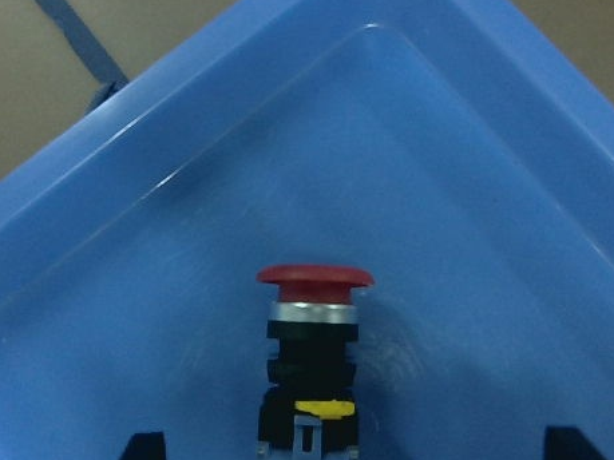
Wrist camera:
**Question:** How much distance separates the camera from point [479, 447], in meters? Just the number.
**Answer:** 0.211

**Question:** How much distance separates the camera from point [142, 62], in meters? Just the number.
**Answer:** 0.241

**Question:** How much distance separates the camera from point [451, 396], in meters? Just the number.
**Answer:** 0.213

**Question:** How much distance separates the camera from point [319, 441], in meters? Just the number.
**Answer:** 0.182

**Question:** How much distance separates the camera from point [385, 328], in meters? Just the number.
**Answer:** 0.218

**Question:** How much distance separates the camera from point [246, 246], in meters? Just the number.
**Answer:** 0.224

